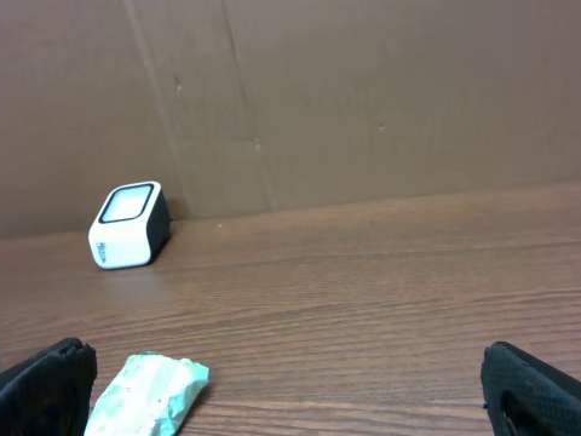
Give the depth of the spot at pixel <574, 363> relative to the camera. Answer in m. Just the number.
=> 0.290
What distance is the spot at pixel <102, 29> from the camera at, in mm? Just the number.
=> 586
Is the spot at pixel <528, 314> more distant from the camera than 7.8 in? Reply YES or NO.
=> YES
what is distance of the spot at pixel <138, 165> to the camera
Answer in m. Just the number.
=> 0.678
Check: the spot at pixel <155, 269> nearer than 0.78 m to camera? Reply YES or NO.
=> YES
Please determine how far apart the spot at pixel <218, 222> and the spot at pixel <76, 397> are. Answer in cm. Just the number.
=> 57.8
